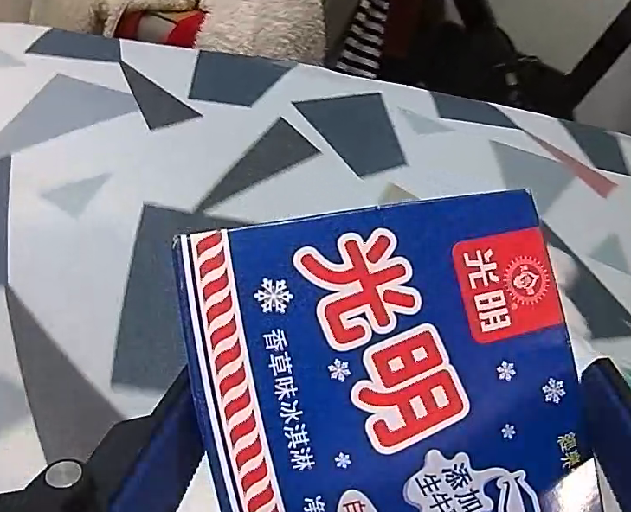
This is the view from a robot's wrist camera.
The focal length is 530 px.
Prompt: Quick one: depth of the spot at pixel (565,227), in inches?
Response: ~17.6in.

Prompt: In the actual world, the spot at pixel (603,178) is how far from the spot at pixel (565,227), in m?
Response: ~0.143m.

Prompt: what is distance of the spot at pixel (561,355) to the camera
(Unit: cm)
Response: ~10.1cm.

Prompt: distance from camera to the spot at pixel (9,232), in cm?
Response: ~31.7cm.

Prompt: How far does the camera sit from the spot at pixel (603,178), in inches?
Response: ~21.0in.

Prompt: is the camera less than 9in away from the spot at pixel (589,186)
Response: No.

